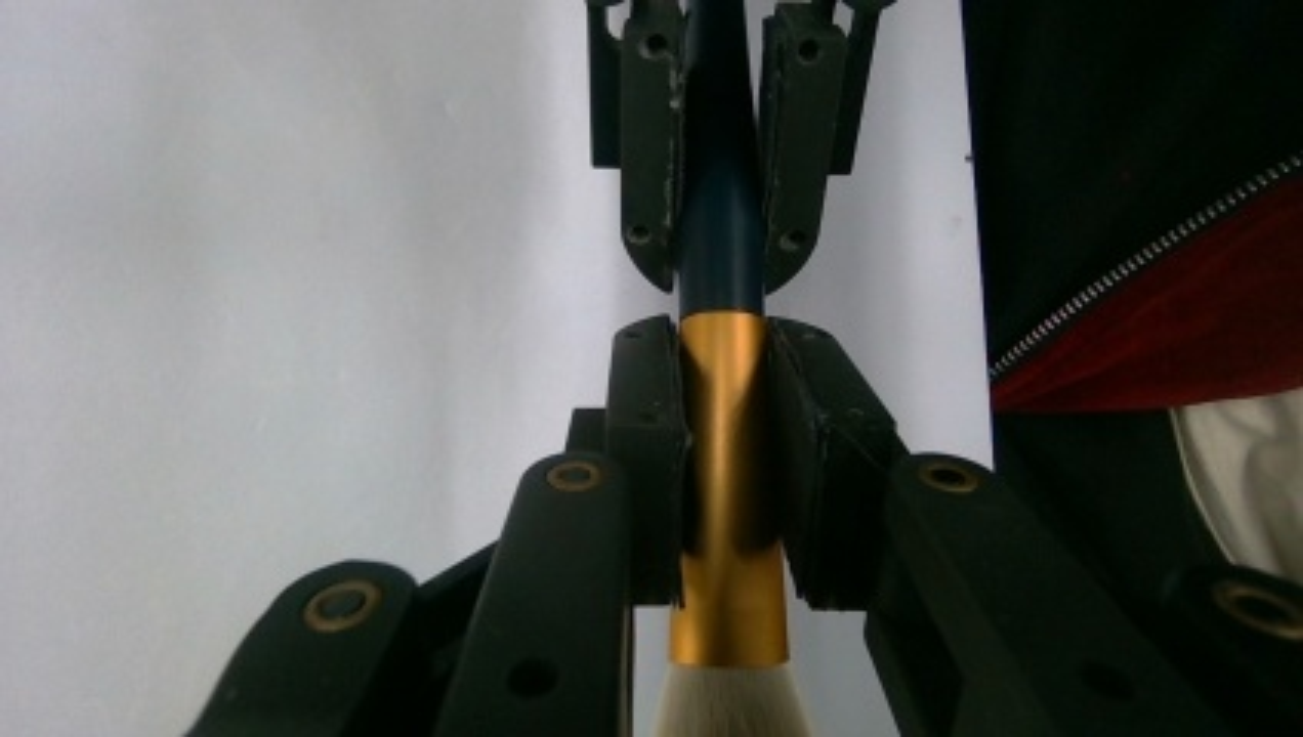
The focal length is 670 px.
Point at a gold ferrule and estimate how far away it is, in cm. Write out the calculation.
Location: (729, 618)
Edges: (728, 314), (728, 664)
Apparent span = 664 - 314 = 350 px
Real span ~ 4.4 cm
Distance = focal length * real span / apparent span = 670 * 4.4 / 350 = 8.4 cm
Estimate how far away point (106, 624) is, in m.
0.161
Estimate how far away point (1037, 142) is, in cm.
20.1
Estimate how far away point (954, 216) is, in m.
0.194
